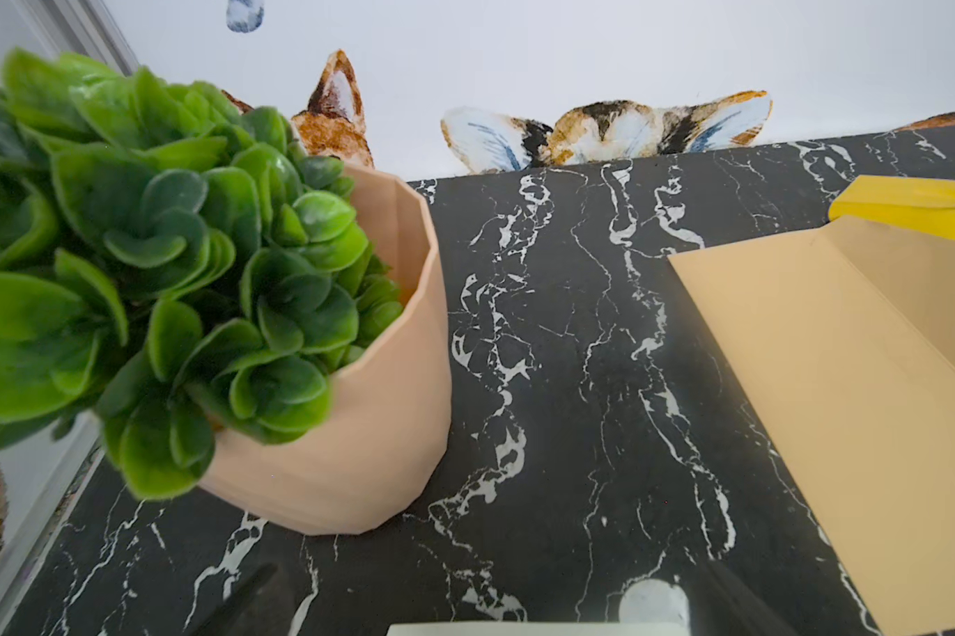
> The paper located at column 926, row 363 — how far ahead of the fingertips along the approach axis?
0.152 m
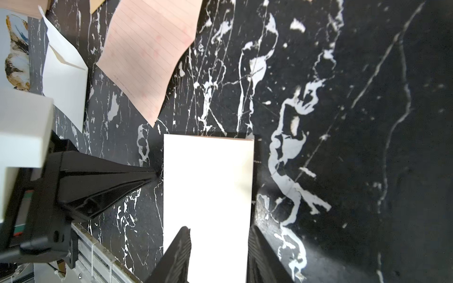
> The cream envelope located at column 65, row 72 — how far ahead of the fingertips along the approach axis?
0.261 m
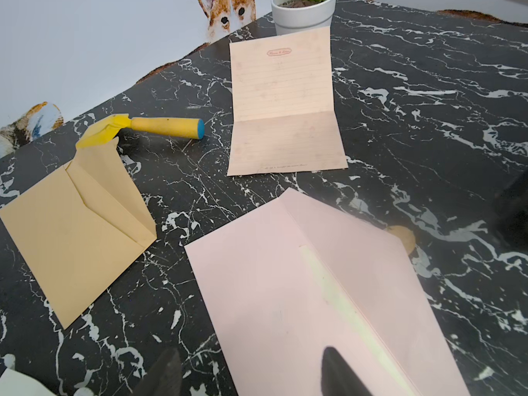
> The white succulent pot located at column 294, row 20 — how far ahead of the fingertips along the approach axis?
0.368 m
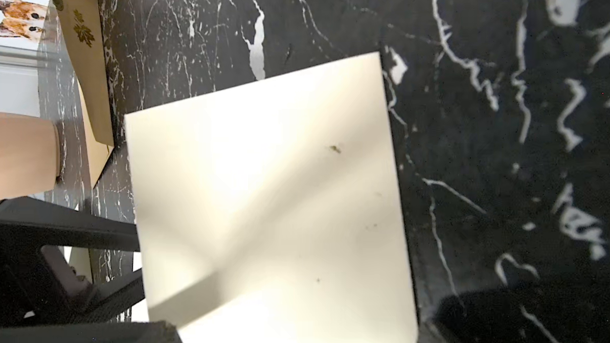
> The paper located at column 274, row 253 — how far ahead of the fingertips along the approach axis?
0.030 m
